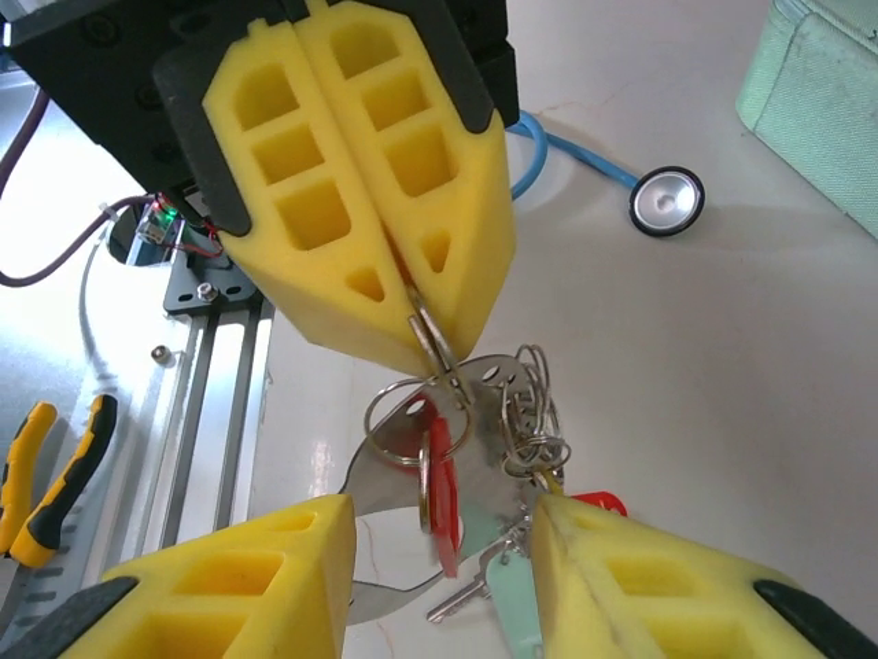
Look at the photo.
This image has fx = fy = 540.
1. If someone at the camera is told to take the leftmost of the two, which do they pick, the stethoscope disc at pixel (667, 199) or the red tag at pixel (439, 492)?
The red tag.
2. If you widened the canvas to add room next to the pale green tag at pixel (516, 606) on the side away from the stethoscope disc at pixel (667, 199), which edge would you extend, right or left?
Left.
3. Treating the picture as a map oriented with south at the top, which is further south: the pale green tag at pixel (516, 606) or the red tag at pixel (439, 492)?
The red tag.
